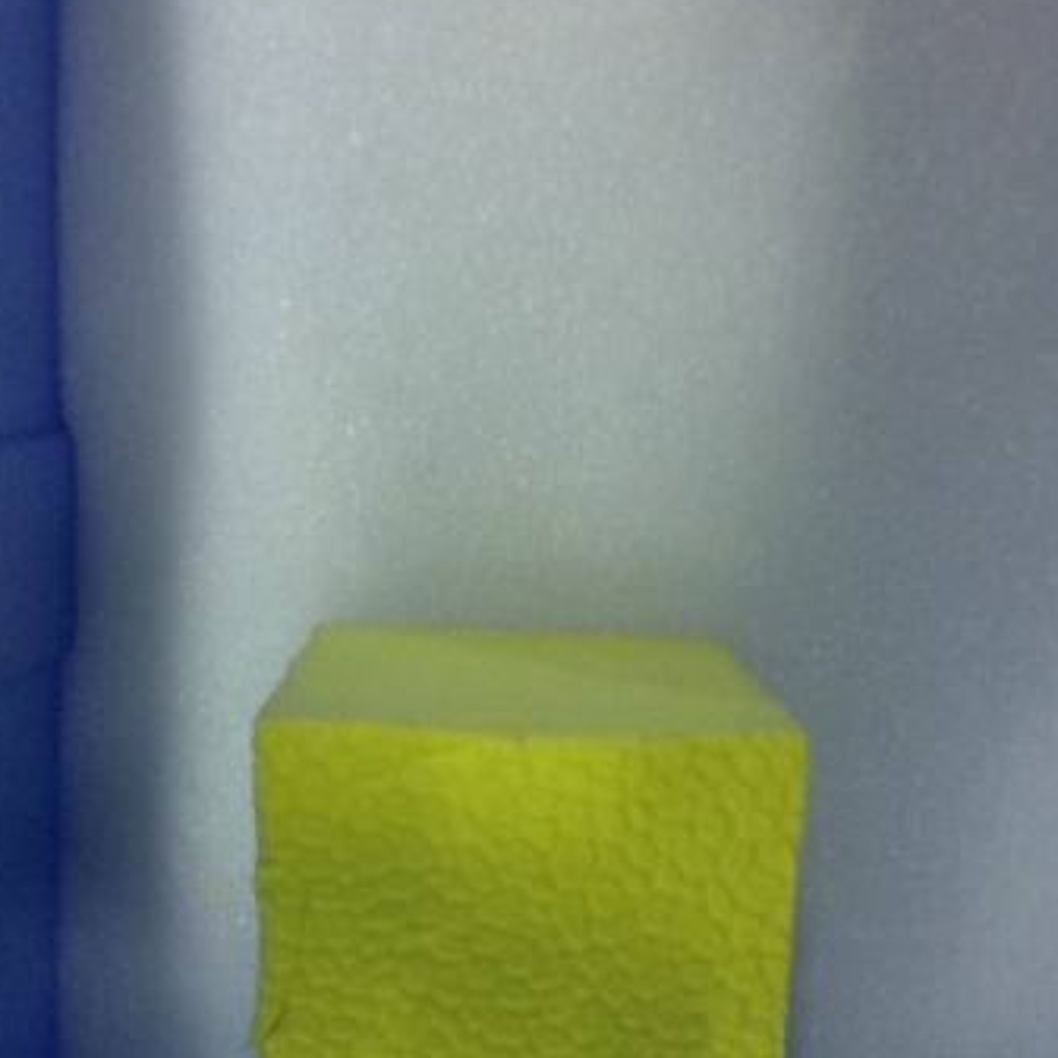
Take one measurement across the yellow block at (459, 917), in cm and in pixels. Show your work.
True size: about 5.7 cm
Opposite edges: (261, 909), (792, 933)
Apparent size = sqrt((792 - 261)^2 + (933 - 909)^2) = 532 px
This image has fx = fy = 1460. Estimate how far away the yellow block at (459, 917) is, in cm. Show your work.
Depth = focal length * true size / apparent size = 1460 * 5.7 / 532 = 15.6 cm
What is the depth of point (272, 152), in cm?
19.3
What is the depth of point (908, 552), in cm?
20.1
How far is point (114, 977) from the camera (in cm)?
21.9
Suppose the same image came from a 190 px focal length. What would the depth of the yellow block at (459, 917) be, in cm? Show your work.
Depth = focal length * true size / apparent size = 190 * 5.7 / 532 = 2.0 cm
